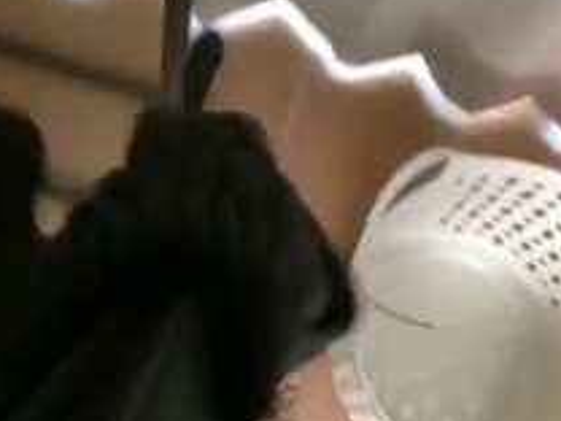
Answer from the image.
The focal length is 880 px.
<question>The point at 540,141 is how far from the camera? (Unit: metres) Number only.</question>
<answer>1.344</answer>
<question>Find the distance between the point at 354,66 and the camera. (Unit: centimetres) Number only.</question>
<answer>131.8</answer>
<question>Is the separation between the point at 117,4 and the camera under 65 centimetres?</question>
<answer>no</answer>
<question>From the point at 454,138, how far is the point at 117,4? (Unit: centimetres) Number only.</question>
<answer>50.7</answer>
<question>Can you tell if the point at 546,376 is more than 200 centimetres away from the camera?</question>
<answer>no</answer>
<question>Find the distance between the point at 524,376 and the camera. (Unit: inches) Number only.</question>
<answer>48.8</answer>
